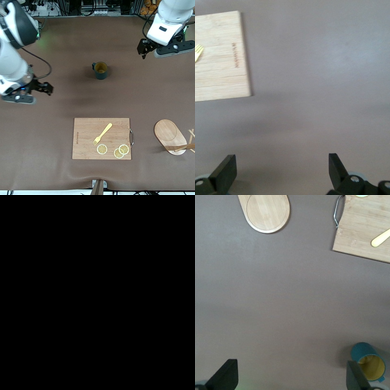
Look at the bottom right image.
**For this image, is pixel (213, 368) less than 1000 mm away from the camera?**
yes

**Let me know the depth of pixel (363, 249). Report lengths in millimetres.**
I'd estimate 531 mm.

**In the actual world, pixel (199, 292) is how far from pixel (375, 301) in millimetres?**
Estimated: 567 mm.

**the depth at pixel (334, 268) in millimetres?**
Looks like 562 mm.

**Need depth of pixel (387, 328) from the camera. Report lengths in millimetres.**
It's about 563 mm away.

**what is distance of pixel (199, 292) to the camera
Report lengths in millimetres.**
That's 622 mm.

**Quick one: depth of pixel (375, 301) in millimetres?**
558 mm or so.

